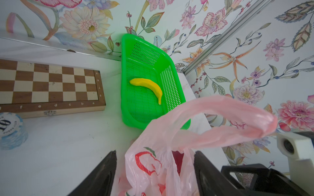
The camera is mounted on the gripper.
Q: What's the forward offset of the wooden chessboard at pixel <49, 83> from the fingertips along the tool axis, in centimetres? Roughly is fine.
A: Still 19 cm.
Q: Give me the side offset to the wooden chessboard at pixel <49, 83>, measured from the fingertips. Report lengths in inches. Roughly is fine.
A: About 10 in left, I think.
